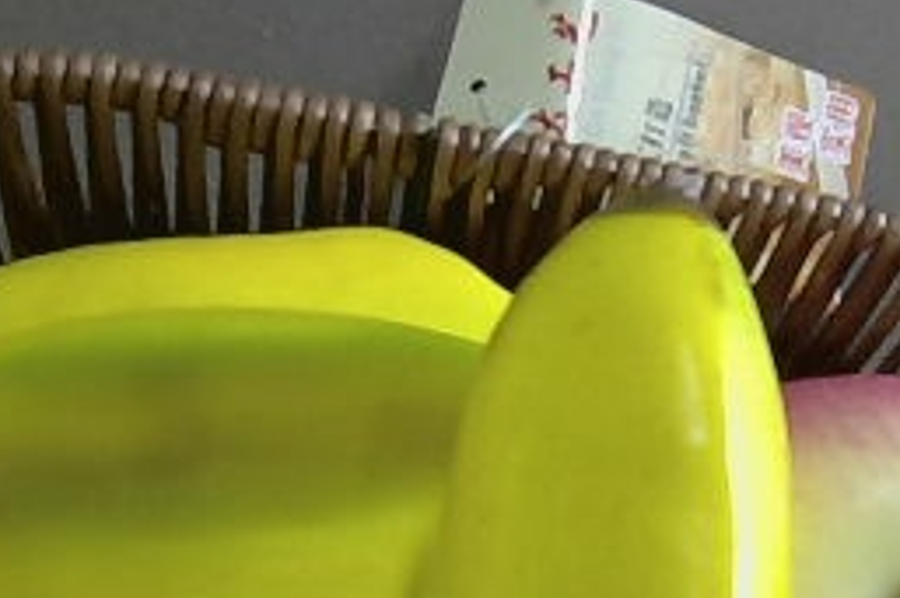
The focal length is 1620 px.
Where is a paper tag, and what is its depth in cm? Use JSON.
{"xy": [572, 61], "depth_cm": 26.3}
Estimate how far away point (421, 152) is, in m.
0.22
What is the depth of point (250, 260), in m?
0.21
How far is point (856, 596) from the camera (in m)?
0.19
